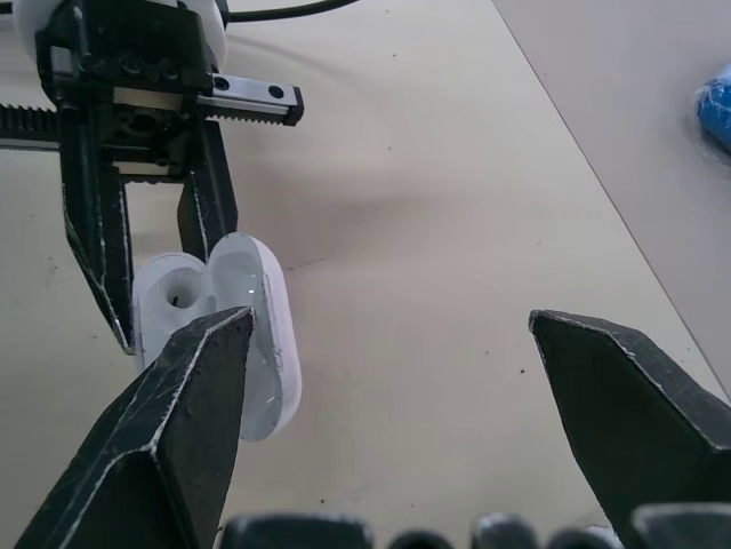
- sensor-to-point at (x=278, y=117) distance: 157 millimeters
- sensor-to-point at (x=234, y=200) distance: 145 millimeters
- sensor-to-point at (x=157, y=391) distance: 65 millimeters
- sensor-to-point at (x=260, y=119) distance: 156 millimeters
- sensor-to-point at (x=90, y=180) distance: 124 millimeters
